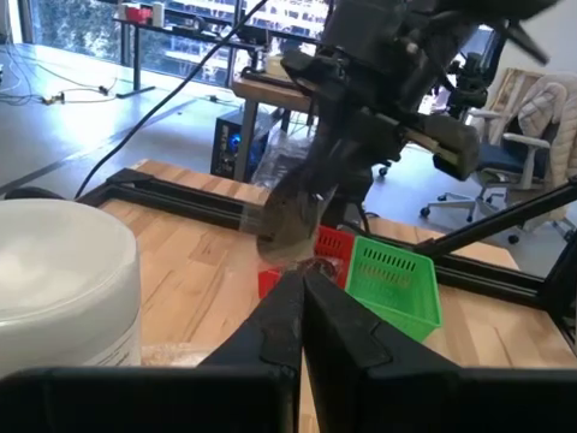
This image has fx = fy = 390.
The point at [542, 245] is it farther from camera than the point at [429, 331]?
Yes
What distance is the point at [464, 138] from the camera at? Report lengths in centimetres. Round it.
The depth is 26cm.
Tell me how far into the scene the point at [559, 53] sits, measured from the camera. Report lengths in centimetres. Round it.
367cm from the camera.
